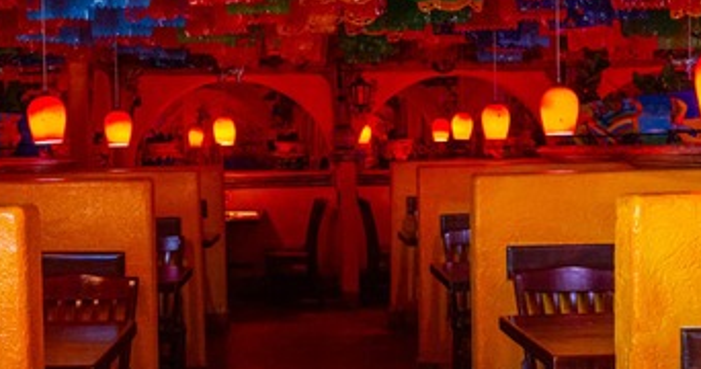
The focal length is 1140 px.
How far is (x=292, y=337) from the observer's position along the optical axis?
10541 millimetres

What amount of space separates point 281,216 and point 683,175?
10771 mm

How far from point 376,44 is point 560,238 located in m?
7.50

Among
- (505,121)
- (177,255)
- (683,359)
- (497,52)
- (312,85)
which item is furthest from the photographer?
(312,85)

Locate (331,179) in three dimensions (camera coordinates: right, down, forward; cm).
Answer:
(-27, -7, 1532)

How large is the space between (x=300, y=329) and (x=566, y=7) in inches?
173

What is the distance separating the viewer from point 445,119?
17.2m

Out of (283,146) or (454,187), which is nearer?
(454,187)

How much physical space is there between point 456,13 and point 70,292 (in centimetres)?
513

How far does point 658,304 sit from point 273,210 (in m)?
12.6

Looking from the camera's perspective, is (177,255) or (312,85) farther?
(312,85)

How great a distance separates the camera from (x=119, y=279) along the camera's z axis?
4662 millimetres

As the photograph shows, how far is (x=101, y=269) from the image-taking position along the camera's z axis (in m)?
5.06

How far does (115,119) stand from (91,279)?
5280 millimetres

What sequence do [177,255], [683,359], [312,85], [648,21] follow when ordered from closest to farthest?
[683,359]
[177,255]
[648,21]
[312,85]

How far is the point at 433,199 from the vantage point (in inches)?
339

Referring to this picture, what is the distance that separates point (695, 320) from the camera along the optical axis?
2.85m

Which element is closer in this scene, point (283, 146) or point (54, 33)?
point (54, 33)

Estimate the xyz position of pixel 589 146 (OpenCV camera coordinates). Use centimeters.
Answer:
(207, -33, 1008)

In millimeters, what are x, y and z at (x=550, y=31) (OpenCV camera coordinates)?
(1845, -1414, 10708)

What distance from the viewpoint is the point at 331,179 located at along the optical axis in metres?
15.3

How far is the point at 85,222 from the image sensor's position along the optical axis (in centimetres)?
533

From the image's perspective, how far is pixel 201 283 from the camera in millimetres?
8423
